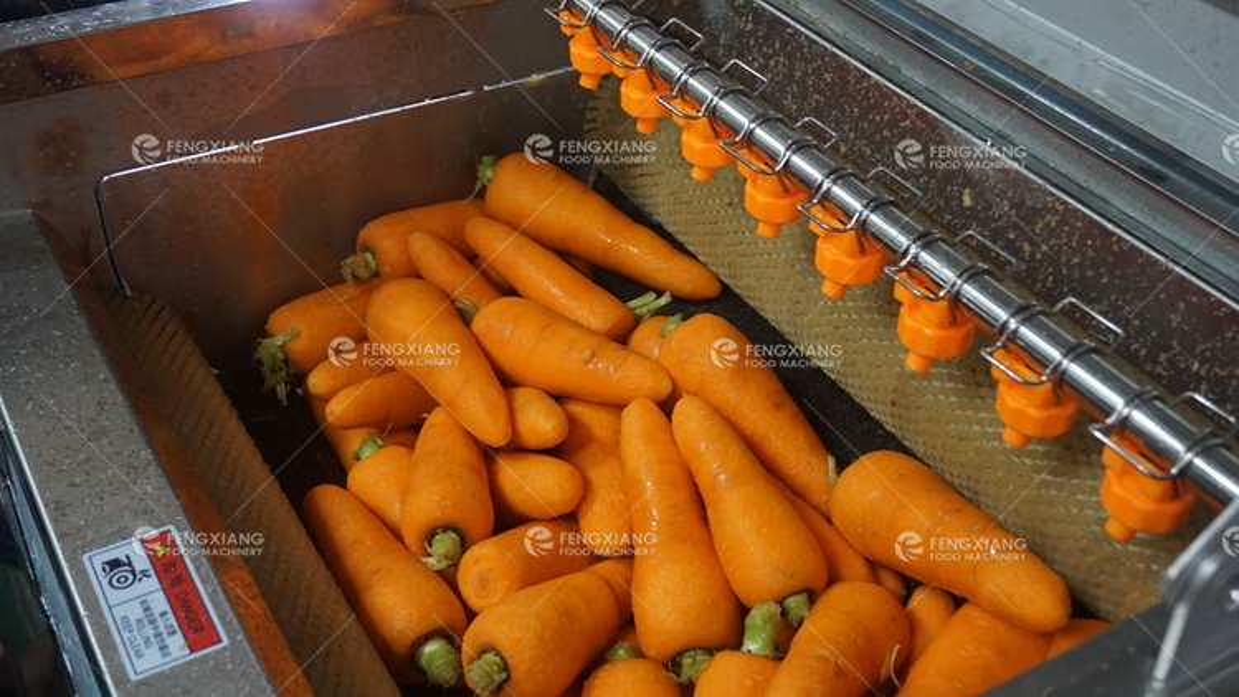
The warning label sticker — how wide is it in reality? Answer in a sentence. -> The breadth of the warning label sticker is about 6.7cm.
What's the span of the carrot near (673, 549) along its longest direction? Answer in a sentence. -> The length of the carrot near (673, 549) is about 16.7cm.
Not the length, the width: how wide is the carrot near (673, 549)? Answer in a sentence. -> The carrot near (673, 549) has a width of 4.8cm.
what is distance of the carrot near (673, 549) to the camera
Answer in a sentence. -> The picture puts the carrot near (673, 549) at a depth of 99.0cm.
